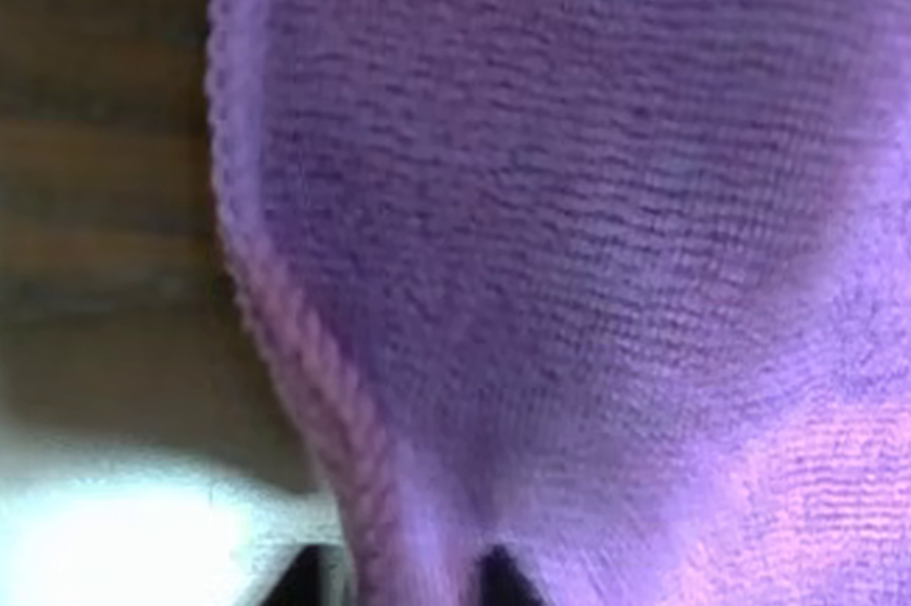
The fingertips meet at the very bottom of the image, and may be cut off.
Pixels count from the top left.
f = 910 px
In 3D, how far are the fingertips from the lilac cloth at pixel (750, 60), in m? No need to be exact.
0.07 m.
